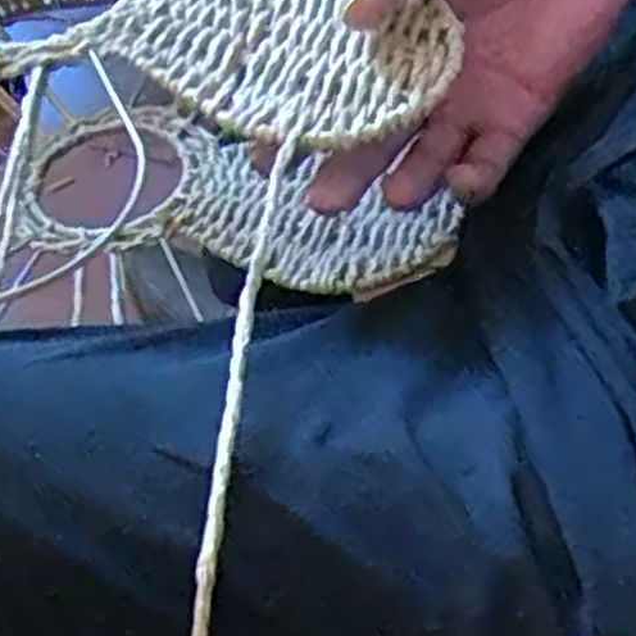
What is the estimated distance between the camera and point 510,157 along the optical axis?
16.77 inches

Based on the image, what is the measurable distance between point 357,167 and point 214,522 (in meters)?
0.174

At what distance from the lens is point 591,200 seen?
0.365m

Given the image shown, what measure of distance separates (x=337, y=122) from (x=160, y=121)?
0.189 meters

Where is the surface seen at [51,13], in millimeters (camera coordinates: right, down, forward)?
(-168, -189, 596)

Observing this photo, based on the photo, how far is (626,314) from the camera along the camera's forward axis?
33.7cm

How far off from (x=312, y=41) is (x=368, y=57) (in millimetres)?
25

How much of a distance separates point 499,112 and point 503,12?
0.040 meters

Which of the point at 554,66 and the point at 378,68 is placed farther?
the point at 554,66

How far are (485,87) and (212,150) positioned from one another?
15.3 centimetres

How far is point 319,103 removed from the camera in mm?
365

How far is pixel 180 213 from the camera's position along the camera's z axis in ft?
1.527

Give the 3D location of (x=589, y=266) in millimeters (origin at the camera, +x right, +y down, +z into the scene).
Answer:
(100, -18, 354)

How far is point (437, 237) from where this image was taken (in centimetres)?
44.1

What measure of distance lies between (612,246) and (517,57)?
0.353ft

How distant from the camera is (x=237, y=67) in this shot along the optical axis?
0.376m

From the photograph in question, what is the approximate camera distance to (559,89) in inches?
16.73

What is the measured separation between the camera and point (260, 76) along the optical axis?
0.374 m

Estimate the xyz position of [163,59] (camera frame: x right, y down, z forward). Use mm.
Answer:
(-62, -101, 376)
